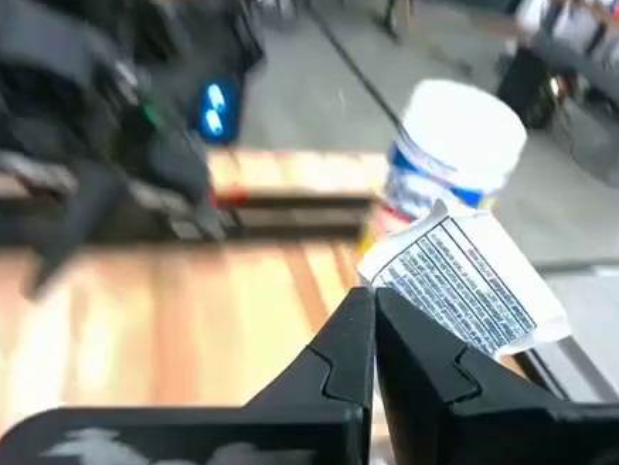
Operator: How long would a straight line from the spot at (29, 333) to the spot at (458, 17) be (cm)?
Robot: 506
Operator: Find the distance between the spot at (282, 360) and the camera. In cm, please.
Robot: 43
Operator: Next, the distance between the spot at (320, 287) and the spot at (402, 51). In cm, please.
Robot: 425
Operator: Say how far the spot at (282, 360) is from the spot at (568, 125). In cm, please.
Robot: 378
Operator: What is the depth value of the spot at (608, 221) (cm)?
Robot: 259
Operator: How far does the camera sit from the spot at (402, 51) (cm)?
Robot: 428
